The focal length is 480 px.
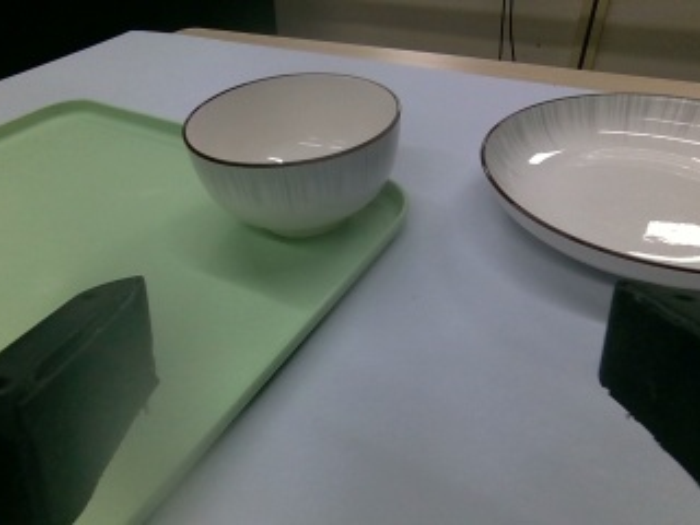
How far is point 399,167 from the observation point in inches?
12.97

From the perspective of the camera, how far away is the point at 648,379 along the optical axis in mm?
80

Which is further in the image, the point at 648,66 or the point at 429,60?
the point at 648,66

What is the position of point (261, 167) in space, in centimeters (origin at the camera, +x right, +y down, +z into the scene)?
(-4.0, -4.3, 21.1)

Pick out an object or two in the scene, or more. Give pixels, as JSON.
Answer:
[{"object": "bowl", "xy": [296, 149]}]

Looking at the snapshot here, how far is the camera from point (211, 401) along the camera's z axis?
0.193 metres

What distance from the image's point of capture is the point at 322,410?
190 millimetres

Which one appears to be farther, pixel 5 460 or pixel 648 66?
pixel 648 66

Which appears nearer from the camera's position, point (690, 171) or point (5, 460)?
point (5, 460)

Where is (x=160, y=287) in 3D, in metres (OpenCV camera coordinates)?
(-0.100, 0.013, 0.247)

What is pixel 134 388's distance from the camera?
7.9cm

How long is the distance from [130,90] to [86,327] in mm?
492

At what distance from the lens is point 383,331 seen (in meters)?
0.219

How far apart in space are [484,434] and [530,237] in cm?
12.4

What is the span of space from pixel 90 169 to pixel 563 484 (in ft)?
1.180

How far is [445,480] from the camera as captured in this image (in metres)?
0.166

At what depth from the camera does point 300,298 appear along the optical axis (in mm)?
235

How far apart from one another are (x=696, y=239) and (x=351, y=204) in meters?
0.178
